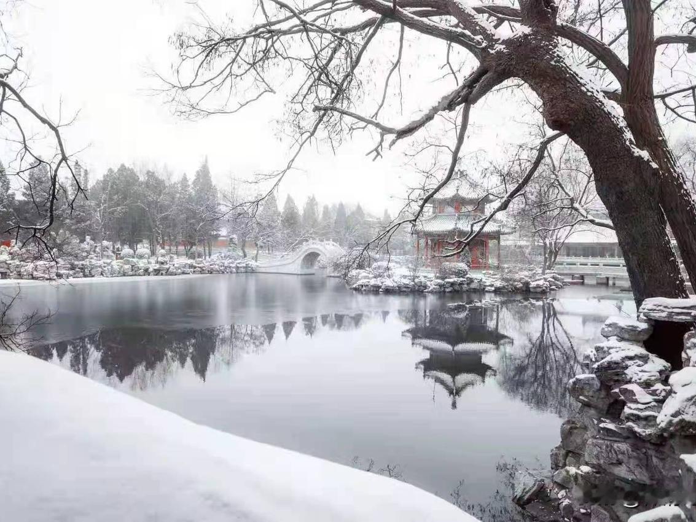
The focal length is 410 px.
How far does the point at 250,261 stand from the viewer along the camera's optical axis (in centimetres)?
3411

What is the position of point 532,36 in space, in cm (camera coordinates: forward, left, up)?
(284, -126, 154)

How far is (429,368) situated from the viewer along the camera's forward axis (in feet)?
26.8

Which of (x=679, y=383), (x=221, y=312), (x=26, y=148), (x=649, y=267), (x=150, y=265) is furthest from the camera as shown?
(x=150, y=265)

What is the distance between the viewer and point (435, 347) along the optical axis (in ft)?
32.0

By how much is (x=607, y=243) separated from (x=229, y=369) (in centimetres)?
2634

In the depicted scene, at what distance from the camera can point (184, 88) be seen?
162 inches

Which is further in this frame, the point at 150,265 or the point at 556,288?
the point at 150,265

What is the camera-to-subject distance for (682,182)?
2.97m

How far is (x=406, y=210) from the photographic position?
18.4 feet

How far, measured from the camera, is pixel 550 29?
114 inches

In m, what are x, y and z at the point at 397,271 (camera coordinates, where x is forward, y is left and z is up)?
(24.62, -2.95, -0.61)

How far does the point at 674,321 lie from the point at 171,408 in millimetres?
6037

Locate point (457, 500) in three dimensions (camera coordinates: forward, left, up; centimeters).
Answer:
(390, -103, -225)

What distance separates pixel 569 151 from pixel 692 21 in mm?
6133

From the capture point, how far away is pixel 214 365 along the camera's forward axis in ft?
27.2

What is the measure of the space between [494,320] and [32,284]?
785 inches

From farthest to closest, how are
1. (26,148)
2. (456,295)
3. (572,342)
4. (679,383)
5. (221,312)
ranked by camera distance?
1. (456,295)
2. (221,312)
3. (572,342)
4. (26,148)
5. (679,383)

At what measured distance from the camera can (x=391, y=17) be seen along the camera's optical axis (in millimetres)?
3136

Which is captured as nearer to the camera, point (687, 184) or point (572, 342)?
point (687, 184)

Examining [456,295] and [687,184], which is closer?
[687,184]

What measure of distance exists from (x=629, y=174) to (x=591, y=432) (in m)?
2.02

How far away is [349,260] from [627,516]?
10.4 ft
